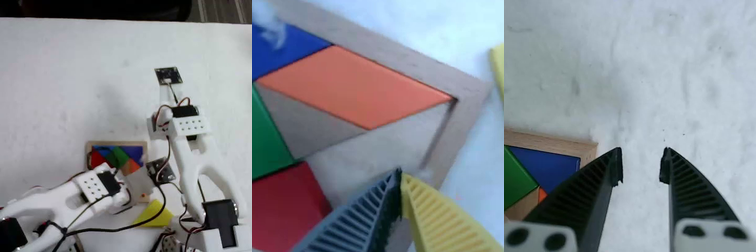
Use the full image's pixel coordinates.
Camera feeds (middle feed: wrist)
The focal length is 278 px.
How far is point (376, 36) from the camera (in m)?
0.110
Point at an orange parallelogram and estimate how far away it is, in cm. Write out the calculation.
Position in the image: (351, 87)
Opposite edges: (342, 118), (366, 59)
Apparent size = √((366 − 342)² + (118 − 59)²) = 64 px
Physical size ≈ 2.7 cm
Distance = focal length × physical size ÷ apparent size = 278 × 2.7 ÷ 64 = 11.7 cm
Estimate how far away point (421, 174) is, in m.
0.129
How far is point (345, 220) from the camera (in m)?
0.094
